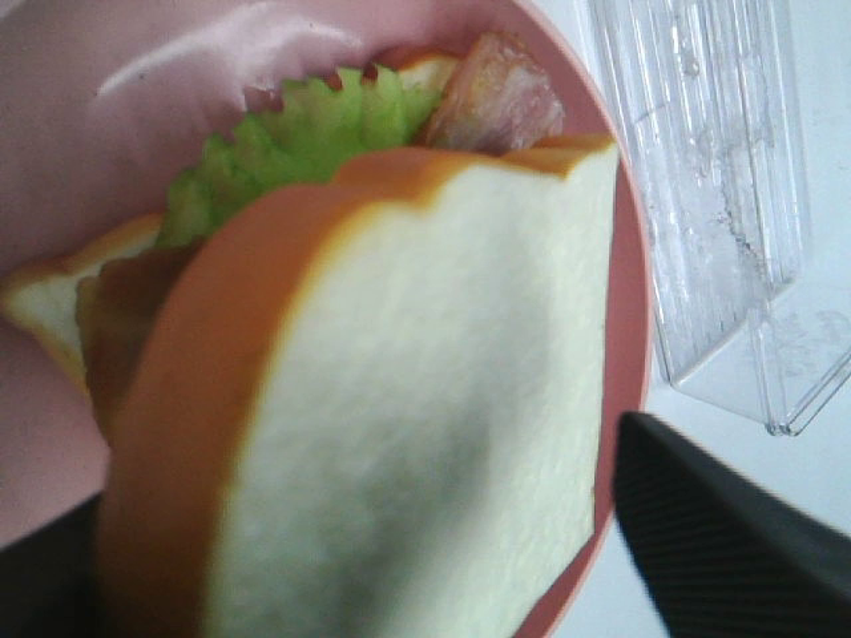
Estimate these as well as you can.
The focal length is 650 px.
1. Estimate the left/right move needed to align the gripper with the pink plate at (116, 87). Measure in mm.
63 millimetres to the left
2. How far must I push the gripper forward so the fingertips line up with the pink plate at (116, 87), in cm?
~4.2 centimetres
